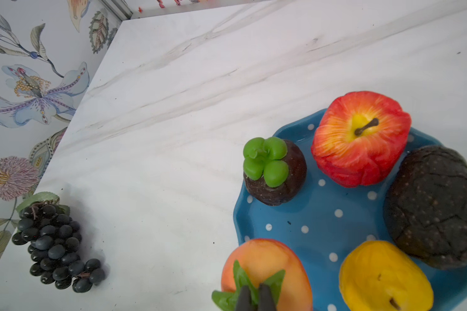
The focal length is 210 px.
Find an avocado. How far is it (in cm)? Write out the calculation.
Location: (436, 206)
Edges: (415, 257), (464, 159)
Apparent span = sqrt((464 - 415)^2 + (257 - 159)^2) = 110 px
True span ≈ 6.9 cm
Distance = focal length * true span / apparent span = 210 * 6.9 / 110 = 13.2 cm
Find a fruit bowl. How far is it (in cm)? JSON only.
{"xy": [318, 223], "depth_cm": 20.6}
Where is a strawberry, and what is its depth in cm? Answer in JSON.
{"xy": [269, 262], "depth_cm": 10.7}
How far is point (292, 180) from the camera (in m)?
0.186
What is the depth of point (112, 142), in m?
0.390
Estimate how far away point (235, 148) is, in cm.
28.1
